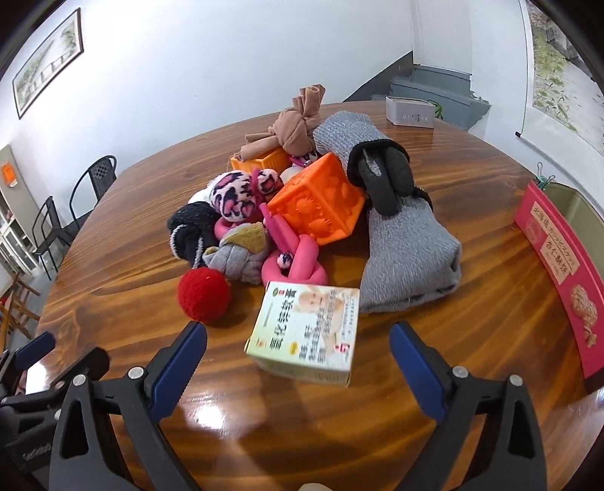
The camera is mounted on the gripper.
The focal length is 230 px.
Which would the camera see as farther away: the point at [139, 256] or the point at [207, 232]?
The point at [139, 256].
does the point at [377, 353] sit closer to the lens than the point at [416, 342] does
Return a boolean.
False
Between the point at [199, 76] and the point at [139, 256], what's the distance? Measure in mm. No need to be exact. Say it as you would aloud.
One thousand seven hundred eighty-five millimetres.
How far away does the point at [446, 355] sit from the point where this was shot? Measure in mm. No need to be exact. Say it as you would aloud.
One hundred twenty millimetres.
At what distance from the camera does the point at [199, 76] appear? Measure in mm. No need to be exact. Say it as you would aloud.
One thousand two hundred forty-three millimetres.
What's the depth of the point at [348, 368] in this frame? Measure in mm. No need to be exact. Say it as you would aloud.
Ninety-one millimetres.
